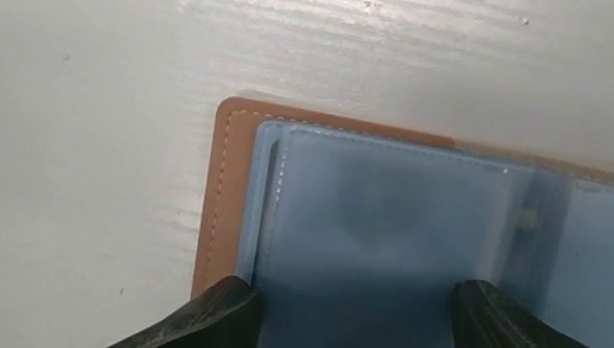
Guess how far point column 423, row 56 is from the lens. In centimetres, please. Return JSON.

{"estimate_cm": 14.6}

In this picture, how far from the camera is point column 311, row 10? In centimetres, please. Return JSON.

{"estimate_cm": 14.9}

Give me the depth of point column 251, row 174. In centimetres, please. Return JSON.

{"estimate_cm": 15.4}

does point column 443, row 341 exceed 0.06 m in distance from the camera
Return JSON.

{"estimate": true}

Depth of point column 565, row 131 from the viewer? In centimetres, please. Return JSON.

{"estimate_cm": 14.1}

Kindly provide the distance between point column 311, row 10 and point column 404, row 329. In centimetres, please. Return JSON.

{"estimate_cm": 8.3}

